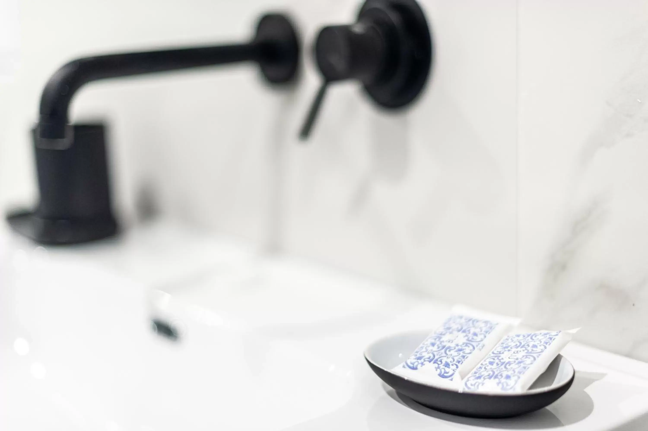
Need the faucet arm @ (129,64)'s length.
About 0.196 meters
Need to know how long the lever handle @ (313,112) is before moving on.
About 0.048 meters
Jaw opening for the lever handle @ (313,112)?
About 0.007 meters
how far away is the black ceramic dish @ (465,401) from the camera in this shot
About 0.638 meters
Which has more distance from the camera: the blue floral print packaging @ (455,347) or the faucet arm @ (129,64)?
The faucet arm
